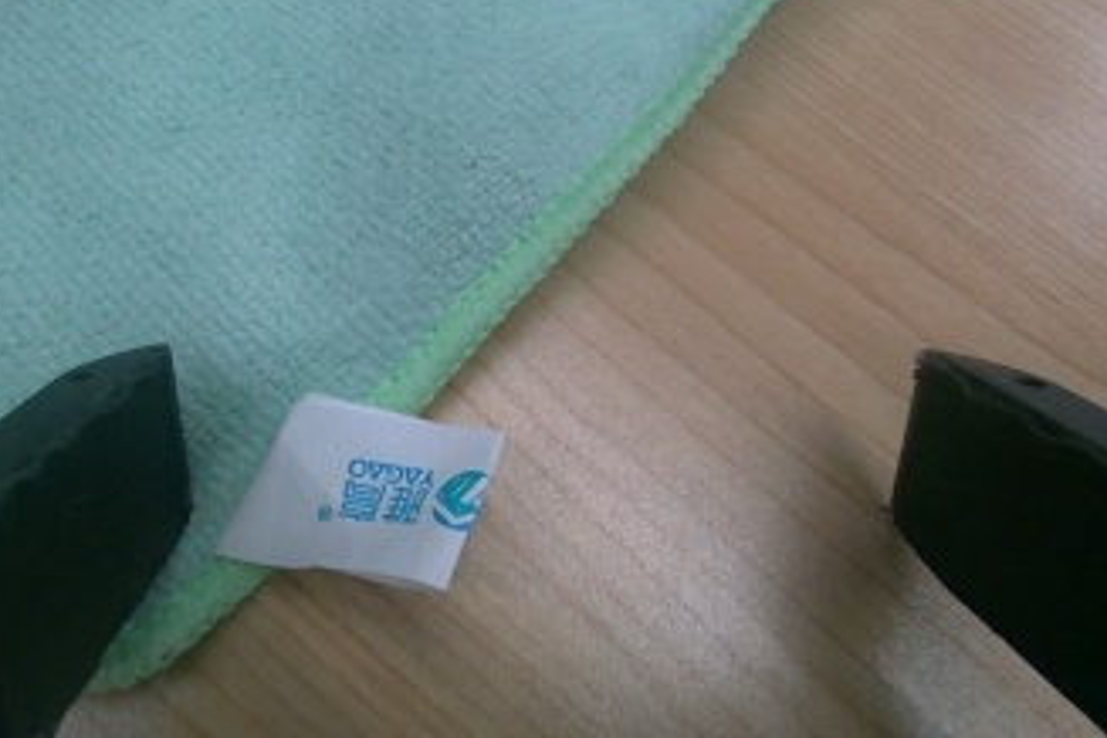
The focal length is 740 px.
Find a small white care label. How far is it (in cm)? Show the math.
Pixel: (360, 502)
Endpoints: (260, 473), (475, 517)
Span in pixels = √((475 - 260)² + (517 - 473)²) = 219 px
Physical span ≈ 2.7 cm
Depth = focal length × physical span / span in pixels = 740 × 2.7 / 219 = 9.1 cm
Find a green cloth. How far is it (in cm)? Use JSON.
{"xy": [248, 143], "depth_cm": 11.4}
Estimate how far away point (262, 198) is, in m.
0.111
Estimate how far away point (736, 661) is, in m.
0.091
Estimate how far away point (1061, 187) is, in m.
0.122
